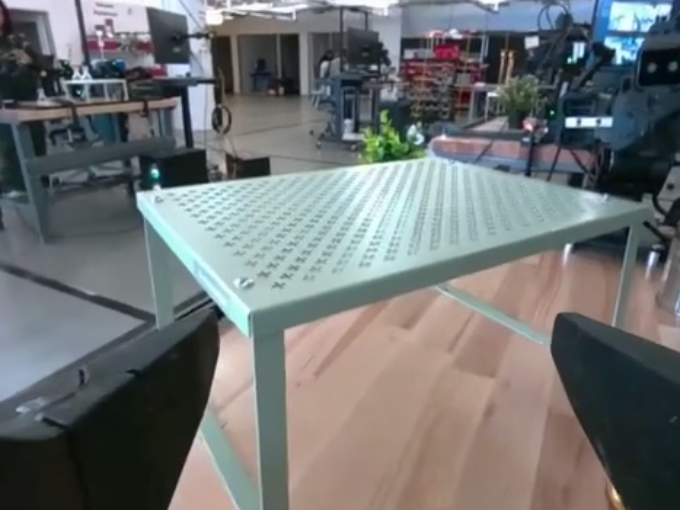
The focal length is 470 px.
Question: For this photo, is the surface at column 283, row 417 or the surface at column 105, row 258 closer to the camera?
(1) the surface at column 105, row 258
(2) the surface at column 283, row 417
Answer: 2

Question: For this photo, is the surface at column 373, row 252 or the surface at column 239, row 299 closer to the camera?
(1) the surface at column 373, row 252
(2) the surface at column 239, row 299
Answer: 2

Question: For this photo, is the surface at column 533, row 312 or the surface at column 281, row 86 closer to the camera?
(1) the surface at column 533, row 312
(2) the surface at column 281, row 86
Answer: 1

